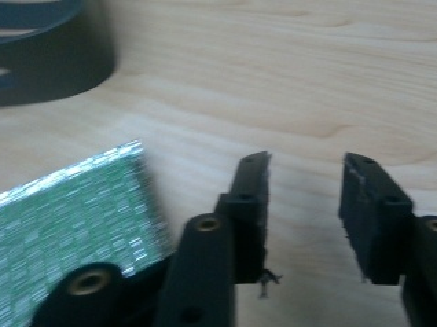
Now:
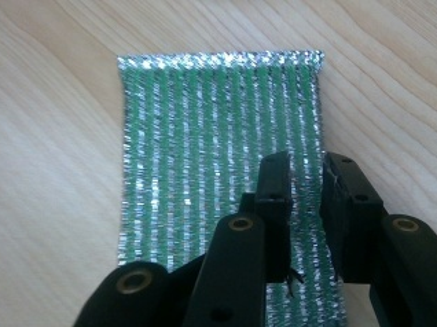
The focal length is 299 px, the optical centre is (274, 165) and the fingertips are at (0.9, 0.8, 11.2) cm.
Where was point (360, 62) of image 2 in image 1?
[187, 135]
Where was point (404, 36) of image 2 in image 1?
[219, 101]
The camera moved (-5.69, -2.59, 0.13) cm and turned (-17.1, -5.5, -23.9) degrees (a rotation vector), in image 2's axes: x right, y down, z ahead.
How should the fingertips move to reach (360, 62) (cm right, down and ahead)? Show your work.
Same point in image 1: (187, 135)
Lens distortion: small
Without the rotation = (187, 135) rotated by (17.1, 5.5, 23.9) degrees = (250, 13)
Parallax in x = 250 - 360 = -110 px
Pixels from centre = 250 - 274 = -24 px
Depth = (focal length * move right - pixels from centre * move ahead) / parallax = (299 * (-5.69) - (-24) * 0.13) / (-110) = (-1701.31 - (-3.12)) / (-110) = -1698.19 / (-110) = 15.4 cm
Right of the camera = (x - centre x) * depth / focal length = (360 - 274) * 15.4 / 299 = 4.4 cm
Down from the camera = (y - centre y) * depth / focal length = (62 - 165) * 15.4 / 299 = -5.3 cm
From the fingertips = (right, down, depth) - fingertips = (4.4, -5.3, 15.4) - (0.9, 0.8, 11.2) = (3.5, -6.1, 4.2) cm
Between the fingers? no
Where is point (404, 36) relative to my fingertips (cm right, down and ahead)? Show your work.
Same point in image 1: (219, 101)
Lens distortion: small
Without the rotation = (219, 101) rotated by (17.1, 5.5, 23.9) degrees = (297, -12)
Parallax in x = 297 - 404 = -107 px
Pixels from centre = 297 - 274 = 23 px
Depth = (focal length * move right - pixels from centre * move ahead) / parallax = (299 * (-5.69) - 23 * 0.13) / (-107) = (-1701.31 - 2.99) / (-107) = -1704.3 / (-107) = 15.9 cm
Right of the camera = (x - centre x) * depth / focal length = (404 - 274) * 15.9 / 299 = 6.9 cm
Down from the camera = (y - centre y) * depth / focal length = (36 - 165) * 15.9 / 299 = -6.9 cm
From the fingertips = (right, down, depth) - fingertips = (6.9, -6.9, 15.9) - (0.9, 0.8, 11.2) = (6.0, -7.7, 4.7) cm
Between the fingers? no
